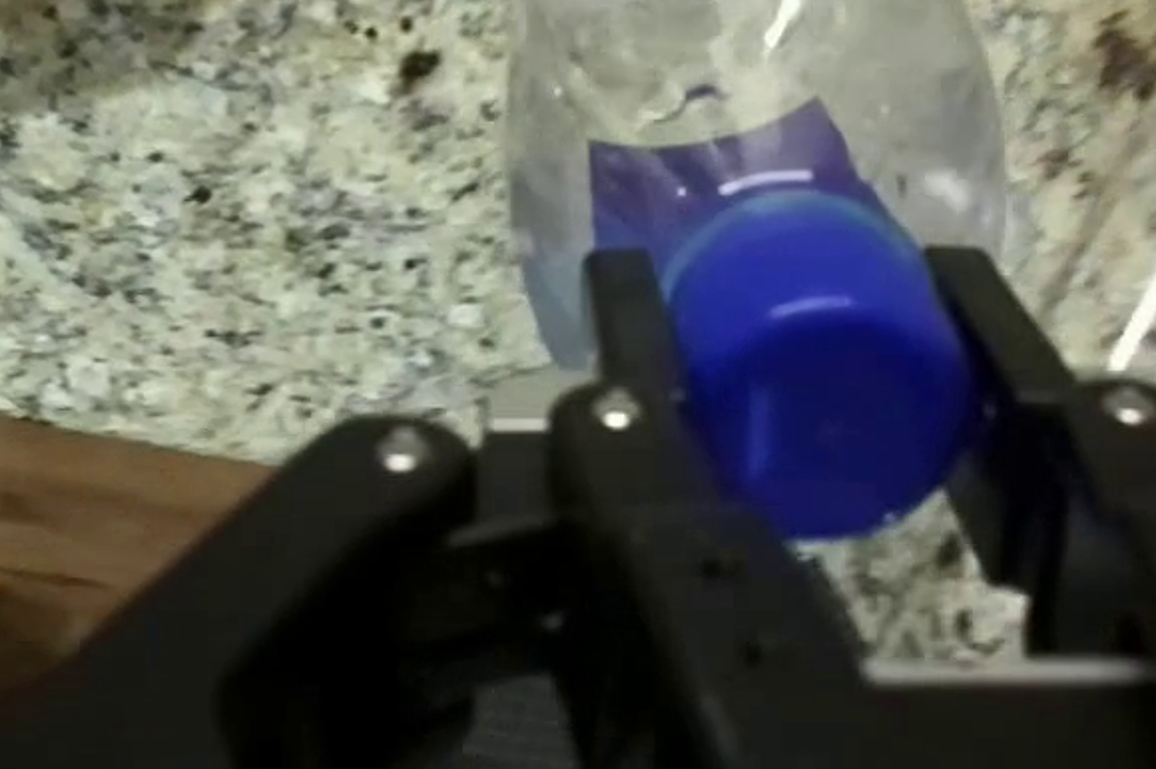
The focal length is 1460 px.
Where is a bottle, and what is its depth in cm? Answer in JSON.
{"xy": [752, 88], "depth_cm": 17.5}
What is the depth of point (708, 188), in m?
0.17
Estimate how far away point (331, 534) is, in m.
0.11
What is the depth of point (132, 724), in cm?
8.9
